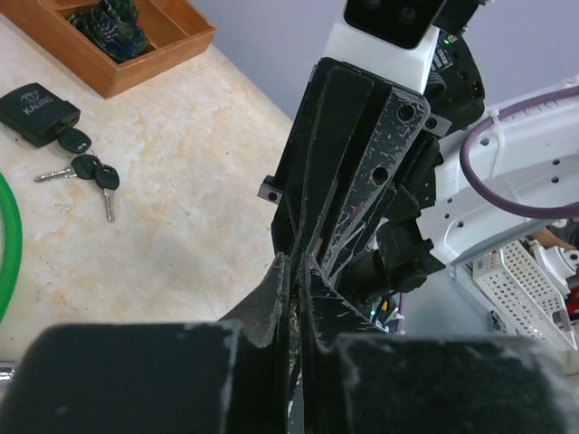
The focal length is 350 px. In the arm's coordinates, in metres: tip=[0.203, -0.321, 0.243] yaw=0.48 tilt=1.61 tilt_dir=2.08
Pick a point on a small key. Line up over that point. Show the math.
Small key: at (107, 180)
Where the gripper would land: (133, 394)
Gap right in the picture ≈ -0.091 m
Gap up in the picture ≈ 0.184 m
Picture right, in the arm's axes = (cos(yaw), sin(yaw)) = (cos(0.48), sin(0.48)) = (0.887, 0.462)
Picture up, in the arm's axes = (-sin(yaw), cos(yaw)) = (-0.462, 0.887)
Move = gap right * picture right + gap up * picture up = -0.091 * (0.887, 0.462) + 0.184 * (-0.462, 0.887) = (-0.166, 0.121) m
Target = tip + move = (0.203, -0.321) + (-0.166, 0.121) = (0.037, -0.200) m
Length of the move = sqrt((-0.166)^2 + 0.121^2) = 0.205 m
Already lined up (within 0.02 m)? 0.205 >= 0.02, so no
